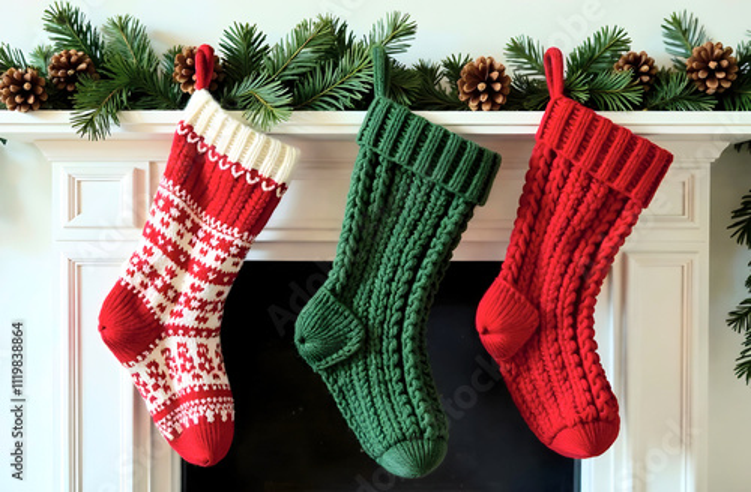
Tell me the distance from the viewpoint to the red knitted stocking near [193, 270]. The red knitted stocking near [193, 270] sits 115.5 cm from the camera.
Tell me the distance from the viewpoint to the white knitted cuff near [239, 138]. The white knitted cuff near [239, 138] sits 112.5 cm from the camera.
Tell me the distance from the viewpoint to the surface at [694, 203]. The surface at [694, 203] sits 122.6 cm from the camera.
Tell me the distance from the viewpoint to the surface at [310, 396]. The surface at [310, 396] sits 131.6 cm from the camera.
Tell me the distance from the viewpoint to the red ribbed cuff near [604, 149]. The red ribbed cuff near [604, 149] sits 112.0 cm from the camera.
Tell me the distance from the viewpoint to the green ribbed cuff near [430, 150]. The green ribbed cuff near [430, 150] sits 110.4 cm from the camera.
